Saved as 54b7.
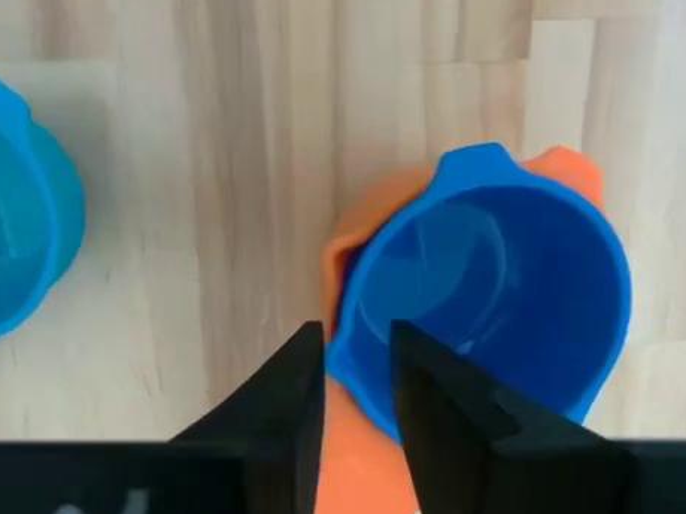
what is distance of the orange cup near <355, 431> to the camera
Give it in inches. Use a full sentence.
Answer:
The distance between the lens and the orange cup near <355, 431> is 4.7 inches.
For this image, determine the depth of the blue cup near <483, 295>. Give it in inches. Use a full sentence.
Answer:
Along the camera's viewing axis, the blue cup near <483, 295> is 5.8 inches out.
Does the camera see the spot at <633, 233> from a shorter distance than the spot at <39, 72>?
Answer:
nope
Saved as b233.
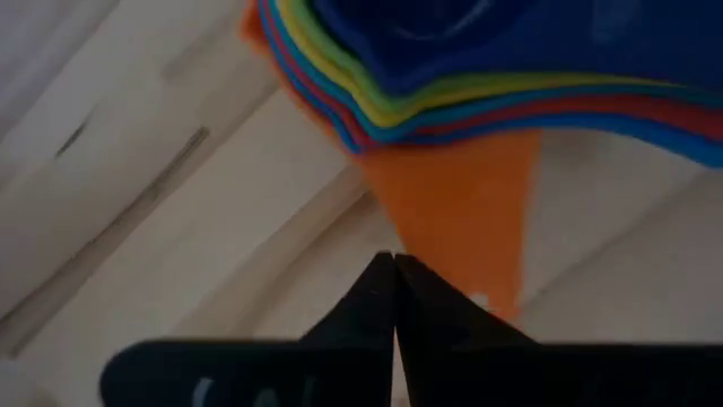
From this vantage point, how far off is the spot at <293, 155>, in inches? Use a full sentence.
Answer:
The range from the camera to the spot at <293, 155> is 6.0 inches.
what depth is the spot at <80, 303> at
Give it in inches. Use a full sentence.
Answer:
In this image, the depth of the spot at <80, 303> is roughly 6.7 inches.
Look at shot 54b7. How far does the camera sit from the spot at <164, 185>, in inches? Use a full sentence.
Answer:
The camera is separated from the spot at <164, 185> by 6.3 inches.
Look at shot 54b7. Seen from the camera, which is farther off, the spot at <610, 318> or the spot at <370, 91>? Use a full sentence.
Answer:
From the camera's viewpoint, the farther of the spot at <610, 318> and the spot at <370, 91> is the spot at <370, 91>.
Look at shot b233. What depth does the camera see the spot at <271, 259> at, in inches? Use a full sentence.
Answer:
The depth at the spot at <271, 259> is 6.3 inches.
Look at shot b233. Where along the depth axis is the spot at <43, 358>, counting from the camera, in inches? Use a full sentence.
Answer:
The z-distance from the camera to the spot at <43, 358> is 7.0 inches.
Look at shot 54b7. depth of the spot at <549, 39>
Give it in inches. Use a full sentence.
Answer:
The spot at <549, 39> is at a depth of 6.5 inches.
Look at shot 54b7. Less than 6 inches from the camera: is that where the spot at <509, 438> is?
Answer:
yep
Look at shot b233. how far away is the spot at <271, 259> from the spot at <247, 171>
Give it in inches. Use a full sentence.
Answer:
The direct distance between the spot at <247, 171> and the spot at <271, 259> works out to 1.6 inches.
